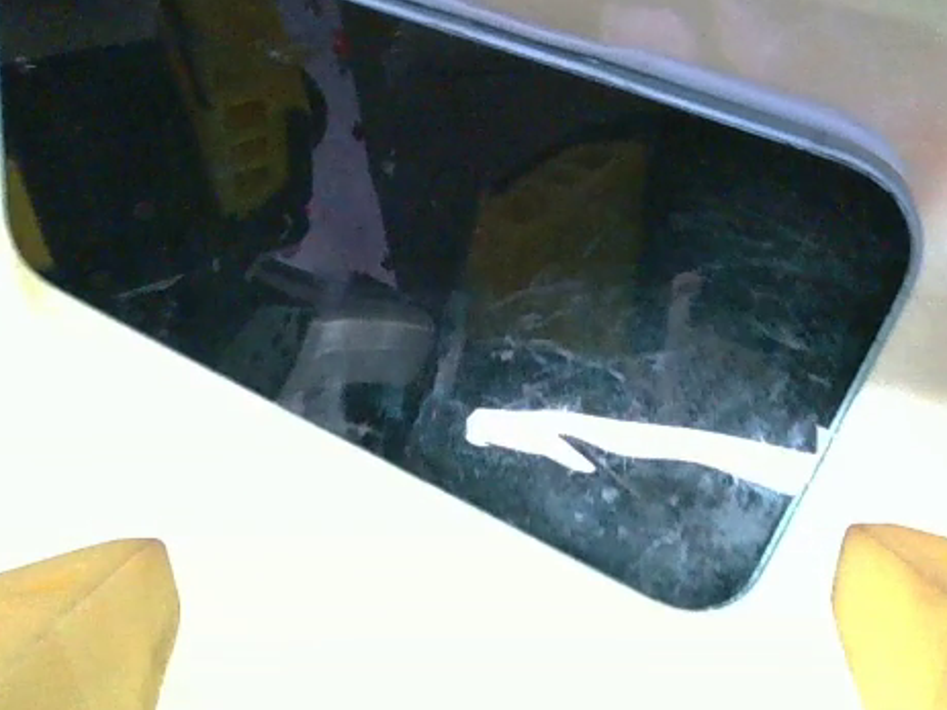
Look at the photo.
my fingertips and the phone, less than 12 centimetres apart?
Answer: yes
